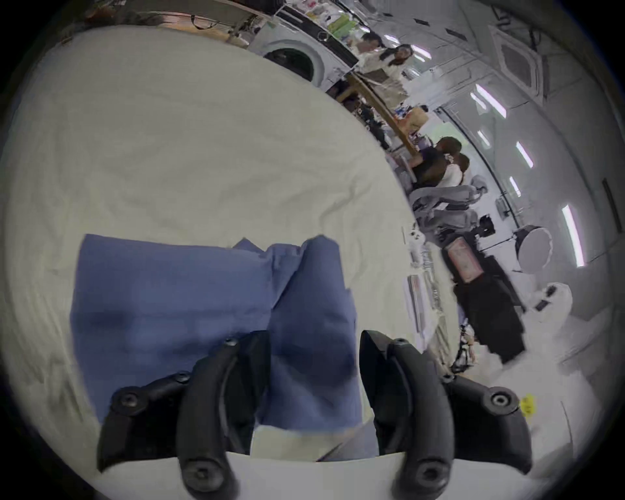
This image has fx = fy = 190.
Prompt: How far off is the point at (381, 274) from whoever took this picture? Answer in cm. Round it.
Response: ~37 cm

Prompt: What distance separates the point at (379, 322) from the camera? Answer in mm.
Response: ~309 mm

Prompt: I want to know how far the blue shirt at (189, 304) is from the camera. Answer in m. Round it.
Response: ~0.12 m

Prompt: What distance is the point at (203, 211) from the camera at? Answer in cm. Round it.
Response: ~16 cm

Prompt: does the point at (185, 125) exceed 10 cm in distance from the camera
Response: yes

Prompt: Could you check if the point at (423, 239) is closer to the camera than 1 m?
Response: yes

